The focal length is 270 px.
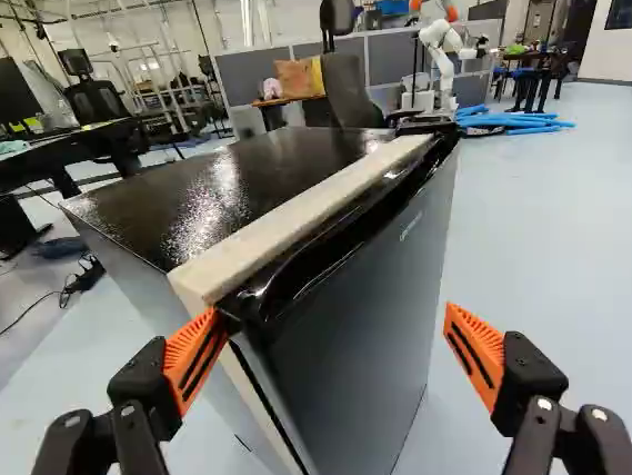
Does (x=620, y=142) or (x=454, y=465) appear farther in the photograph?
(x=620, y=142)

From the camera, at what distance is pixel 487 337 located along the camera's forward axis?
12.9cm

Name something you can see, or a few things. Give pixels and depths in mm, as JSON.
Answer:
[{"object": "pale strip", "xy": [308, 213], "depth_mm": 238}]

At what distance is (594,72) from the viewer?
220.65 inches

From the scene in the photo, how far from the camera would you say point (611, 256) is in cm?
117.2

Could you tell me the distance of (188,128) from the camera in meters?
5.600

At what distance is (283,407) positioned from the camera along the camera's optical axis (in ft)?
0.691

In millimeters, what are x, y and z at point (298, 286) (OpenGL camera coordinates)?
(-12, -35, -188)

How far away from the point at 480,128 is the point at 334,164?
3.764 m

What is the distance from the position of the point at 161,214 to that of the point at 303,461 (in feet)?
0.979

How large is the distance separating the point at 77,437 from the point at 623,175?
3.103 m

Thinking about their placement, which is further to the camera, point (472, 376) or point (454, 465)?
point (454, 465)

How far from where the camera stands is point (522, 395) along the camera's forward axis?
0.327 ft

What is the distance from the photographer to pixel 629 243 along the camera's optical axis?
1.227 m

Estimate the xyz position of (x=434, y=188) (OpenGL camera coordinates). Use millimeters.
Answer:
(169, 69, -366)

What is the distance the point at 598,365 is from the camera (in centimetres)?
76.5

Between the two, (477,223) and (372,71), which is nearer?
(477,223)

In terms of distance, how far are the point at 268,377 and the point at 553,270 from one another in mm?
1527
